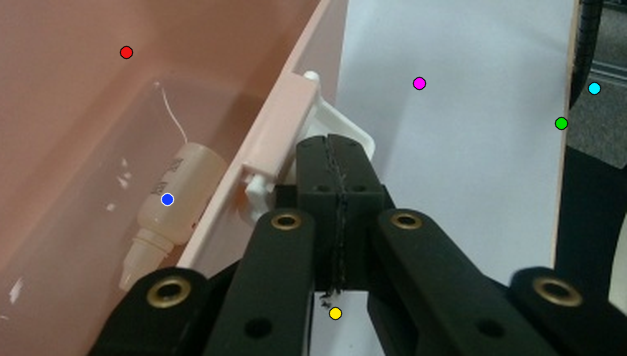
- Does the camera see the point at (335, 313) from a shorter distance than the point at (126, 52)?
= Yep
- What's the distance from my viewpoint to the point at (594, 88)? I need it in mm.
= 1102
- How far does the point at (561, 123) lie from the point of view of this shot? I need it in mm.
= 254
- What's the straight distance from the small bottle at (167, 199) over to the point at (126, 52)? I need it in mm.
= 116
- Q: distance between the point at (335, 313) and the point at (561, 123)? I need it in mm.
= 206
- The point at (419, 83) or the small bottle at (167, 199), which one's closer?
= small bottle at (167, 199)
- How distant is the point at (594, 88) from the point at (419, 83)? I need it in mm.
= 1154
